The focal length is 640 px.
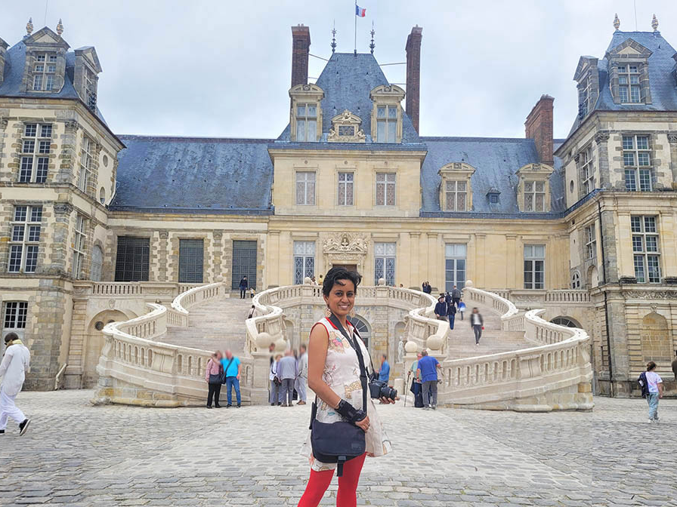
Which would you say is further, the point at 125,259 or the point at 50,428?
the point at 125,259

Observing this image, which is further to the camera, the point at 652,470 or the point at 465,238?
the point at 465,238

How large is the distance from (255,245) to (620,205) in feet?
57.6

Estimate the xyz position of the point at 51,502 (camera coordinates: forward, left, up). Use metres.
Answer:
(5.58, 2.49, -2.17)

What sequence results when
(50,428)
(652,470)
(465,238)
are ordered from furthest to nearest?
(465,238)
(50,428)
(652,470)

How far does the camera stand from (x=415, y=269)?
32.4 meters

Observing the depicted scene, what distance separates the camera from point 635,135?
2889 centimetres

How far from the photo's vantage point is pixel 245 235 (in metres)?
33.0

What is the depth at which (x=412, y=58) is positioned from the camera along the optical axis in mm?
37509

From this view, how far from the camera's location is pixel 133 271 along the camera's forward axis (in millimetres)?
32953

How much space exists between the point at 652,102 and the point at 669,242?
22.3 feet

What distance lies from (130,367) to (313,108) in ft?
67.4

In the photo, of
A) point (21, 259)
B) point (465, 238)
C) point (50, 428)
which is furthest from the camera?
point (465, 238)

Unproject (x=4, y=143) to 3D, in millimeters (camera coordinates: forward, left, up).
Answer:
(28791, 14929, 4910)

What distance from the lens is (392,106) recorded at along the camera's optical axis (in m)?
33.3

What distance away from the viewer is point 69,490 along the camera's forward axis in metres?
6.05

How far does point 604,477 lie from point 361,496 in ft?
9.58

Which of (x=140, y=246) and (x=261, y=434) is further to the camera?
(x=140, y=246)

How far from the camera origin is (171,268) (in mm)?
32801

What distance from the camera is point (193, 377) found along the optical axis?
1597cm

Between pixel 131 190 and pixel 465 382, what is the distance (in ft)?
81.3

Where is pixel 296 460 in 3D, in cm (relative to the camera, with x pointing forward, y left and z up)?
(764, 50, -247)

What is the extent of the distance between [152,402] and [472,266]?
20701 millimetres
